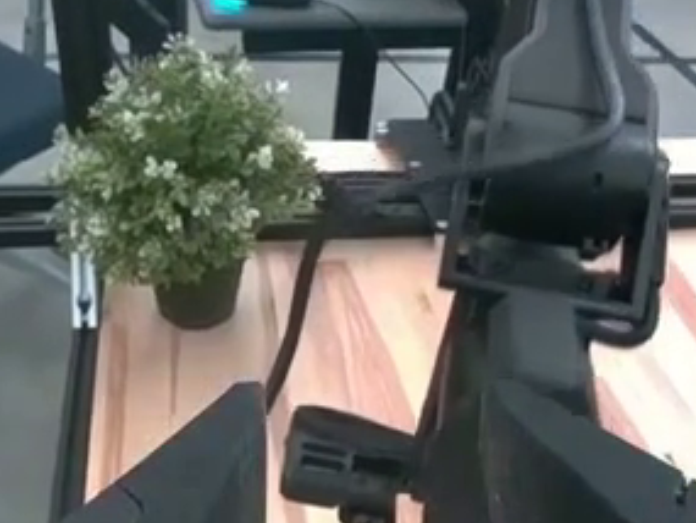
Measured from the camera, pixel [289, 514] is five hundred nine millimetres away.
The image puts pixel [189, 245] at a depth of five hundred nineteen millimetres.
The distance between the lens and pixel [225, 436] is eighty-five millimetres.
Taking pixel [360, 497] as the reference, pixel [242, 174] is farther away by one hundred fifty-three millimetres.
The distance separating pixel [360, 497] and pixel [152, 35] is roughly three hundred eighty-seven millimetres.
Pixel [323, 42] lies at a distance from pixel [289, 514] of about six hundred ninety-nine millimetres.
